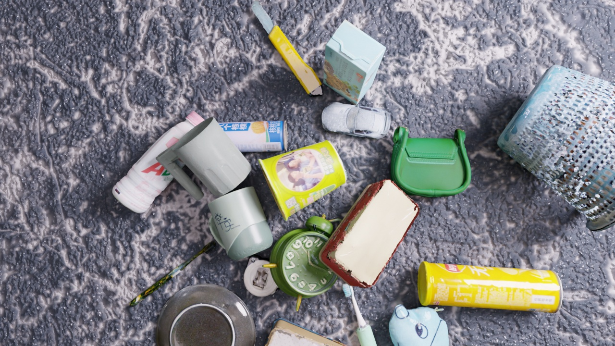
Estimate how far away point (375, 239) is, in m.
0.666
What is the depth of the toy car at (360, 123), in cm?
77.2
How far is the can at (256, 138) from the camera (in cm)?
76.9
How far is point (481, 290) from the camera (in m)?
0.687
